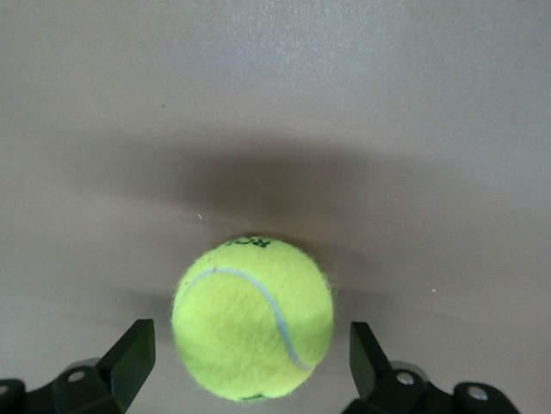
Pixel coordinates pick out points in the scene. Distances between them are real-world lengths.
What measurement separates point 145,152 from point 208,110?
3.6cm

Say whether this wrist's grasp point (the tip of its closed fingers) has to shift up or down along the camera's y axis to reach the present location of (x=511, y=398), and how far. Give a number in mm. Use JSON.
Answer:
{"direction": "down", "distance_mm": 51}

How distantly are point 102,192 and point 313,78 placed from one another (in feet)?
0.376

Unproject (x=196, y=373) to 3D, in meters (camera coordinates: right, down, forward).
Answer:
(-0.032, 0.066, 0.133)

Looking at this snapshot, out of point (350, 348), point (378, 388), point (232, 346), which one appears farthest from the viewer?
point (350, 348)

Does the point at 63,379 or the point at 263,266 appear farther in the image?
the point at 263,266

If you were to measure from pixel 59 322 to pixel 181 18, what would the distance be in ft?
0.577

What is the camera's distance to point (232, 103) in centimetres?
14.8

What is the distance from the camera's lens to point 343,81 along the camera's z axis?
14.3cm

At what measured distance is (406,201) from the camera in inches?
6.23

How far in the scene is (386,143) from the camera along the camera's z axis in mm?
150

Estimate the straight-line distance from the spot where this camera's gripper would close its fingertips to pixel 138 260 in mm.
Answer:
71

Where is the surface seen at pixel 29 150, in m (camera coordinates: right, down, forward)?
(-0.119, -0.028, 0.159)

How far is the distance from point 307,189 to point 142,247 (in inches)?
3.56

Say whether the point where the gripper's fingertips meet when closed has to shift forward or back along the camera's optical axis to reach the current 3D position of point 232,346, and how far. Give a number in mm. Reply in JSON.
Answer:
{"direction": "back", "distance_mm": 39}

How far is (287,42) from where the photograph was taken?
0.139 metres

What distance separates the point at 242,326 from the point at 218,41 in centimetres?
11.6

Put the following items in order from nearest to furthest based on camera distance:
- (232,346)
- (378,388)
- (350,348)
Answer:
(378,388) → (232,346) → (350,348)

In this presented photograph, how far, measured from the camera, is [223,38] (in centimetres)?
14.0

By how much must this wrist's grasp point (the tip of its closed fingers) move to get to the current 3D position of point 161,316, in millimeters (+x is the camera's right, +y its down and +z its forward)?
(-54, 1, 22)

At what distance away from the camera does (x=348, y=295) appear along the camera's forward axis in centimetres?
17.6

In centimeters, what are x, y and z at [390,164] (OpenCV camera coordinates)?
(5.2, -2.0, 15.3)

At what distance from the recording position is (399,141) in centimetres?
14.9

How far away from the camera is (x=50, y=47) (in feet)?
0.472

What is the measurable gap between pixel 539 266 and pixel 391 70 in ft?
0.405

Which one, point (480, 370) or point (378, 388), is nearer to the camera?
point (378, 388)

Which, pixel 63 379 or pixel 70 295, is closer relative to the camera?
pixel 63 379
